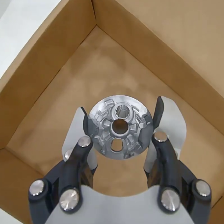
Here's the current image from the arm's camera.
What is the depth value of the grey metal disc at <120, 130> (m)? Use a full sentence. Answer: In this image, the depth of the grey metal disc at <120, 130> is roughly 0.113 m.
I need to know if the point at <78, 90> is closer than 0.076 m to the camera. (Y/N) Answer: N
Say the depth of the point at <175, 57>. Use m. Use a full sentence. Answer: The scene depth at the point at <175, 57> is 0.114 m.
